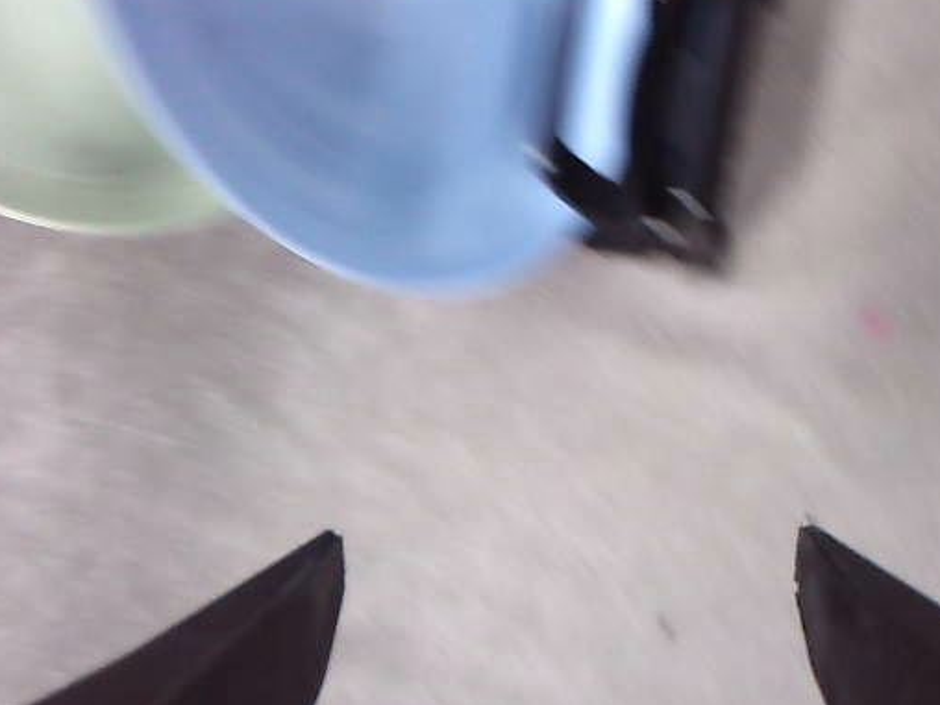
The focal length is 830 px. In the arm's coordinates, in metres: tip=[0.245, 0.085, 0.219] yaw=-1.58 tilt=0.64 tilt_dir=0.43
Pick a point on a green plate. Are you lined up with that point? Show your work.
Green plate: pixel (61, 156)
Where the gripper would land if lowered straight down: (727, 542)
Offset right in the image: about -0.228 m
Offset up in the image: about 0.136 m
Image right, in the arm's axes = (cos(yaw), sin(yaw)) = (cos(-1.58), sin(-1.58)) = (-0.009, -1.000)
Image up, in the arm's axes = (-sin(yaw), cos(yaw)) = (1.000, -0.009)
Move = offset right * image right + offset up * image up = -0.228 * (-0.009, -1.000) + 0.136 * (1.000, -0.009) = (0.138, 0.227) m
Target = tip + move = (0.245, 0.085) + (0.138, 0.227) = (0.383, 0.312) m
Distance to move = sqrt(0.138^2 + 0.227^2) = 0.266 m
Lined up (within 0.02 m)? 0.266 >= 0.02, so no
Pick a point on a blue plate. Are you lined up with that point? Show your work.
Blue plate: pixel (345, 67)
Where the gripper would land if lowered straight down: (727, 542)
Offset right in the image: about -0.118 m
Offset up in the image: about 0.160 m
Image right, in the arm's axes = (cos(yaw), sin(yaw)) = (cos(-1.58), sin(-1.58)) = (-0.009, -1.000)
Image up, in the arm's axes = (-sin(yaw), cos(yaw)) = (1.000, -0.009)
Move = offset right * image right + offset up * image up = -0.118 * (-0.009, -1.000) + 0.160 * (1.000, -0.009) = (0.161, 0.117) m
Target = tip + move = (0.245, 0.085) + (0.161, 0.117) = (0.406, 0.202) m
Distance to move = sqrt(0.161^2 + 0.117^2) = 0.199 m
Lined up (within 0.02 m)? 0.199 >= 0.02, so no
